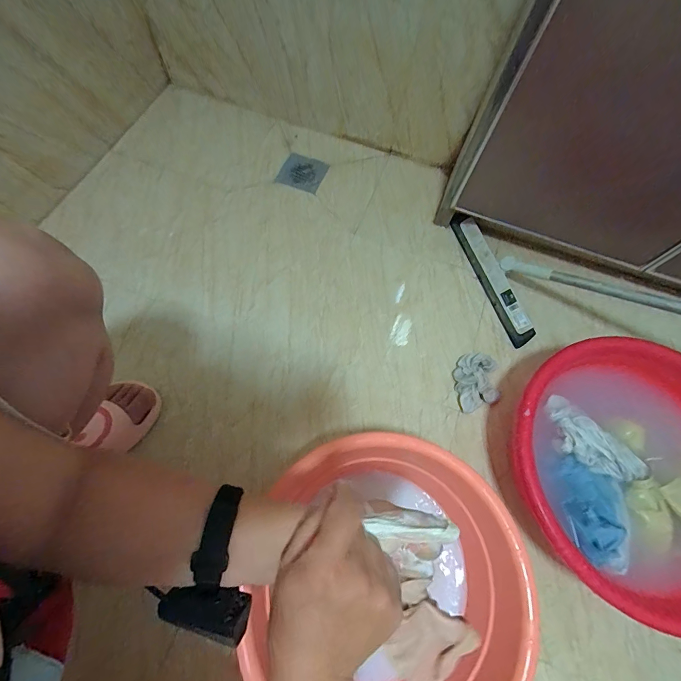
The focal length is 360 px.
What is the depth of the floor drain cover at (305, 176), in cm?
81.9
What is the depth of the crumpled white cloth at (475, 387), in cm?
62.8
